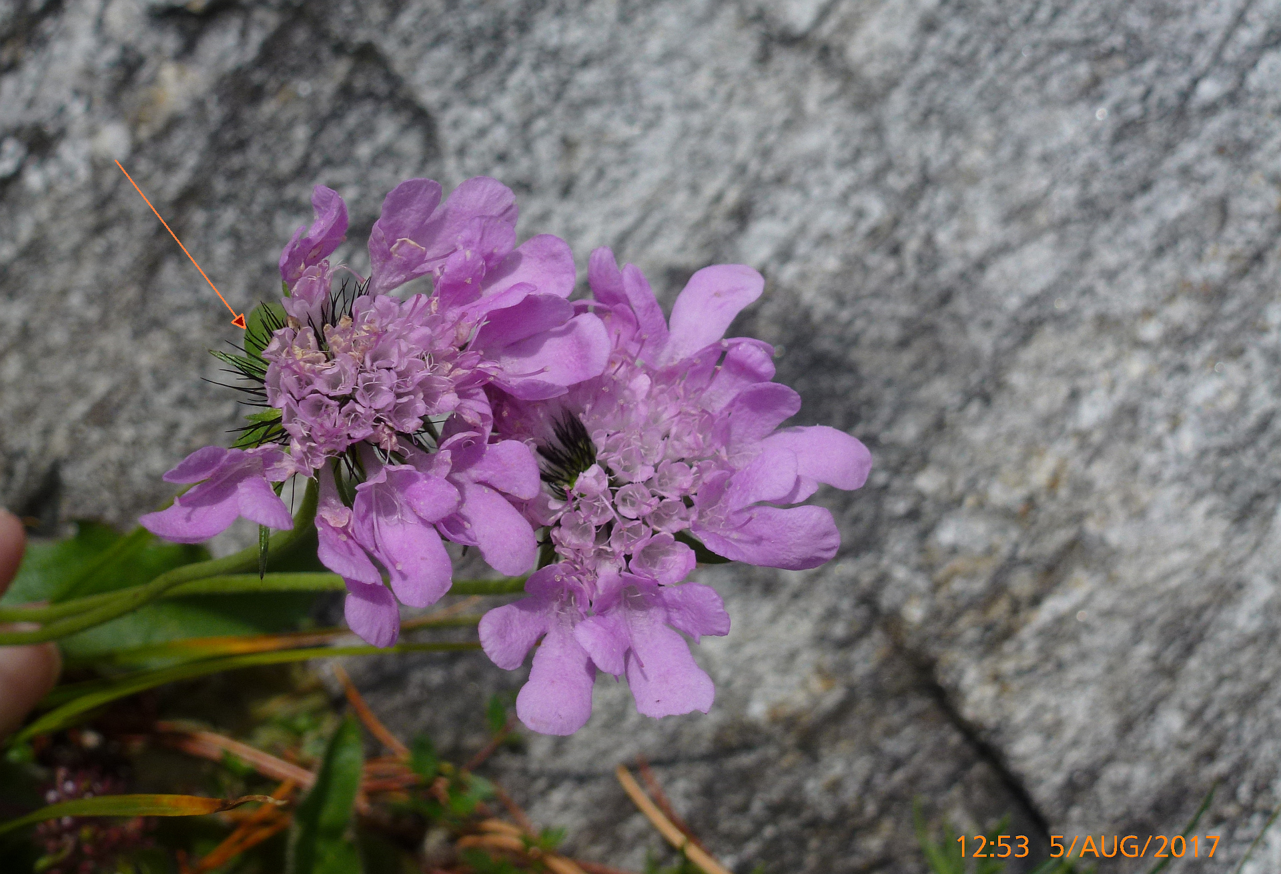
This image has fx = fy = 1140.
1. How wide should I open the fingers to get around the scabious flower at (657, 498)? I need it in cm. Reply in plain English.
The breadth of the scabious flower at (657, 498) is about 3.2 cm.
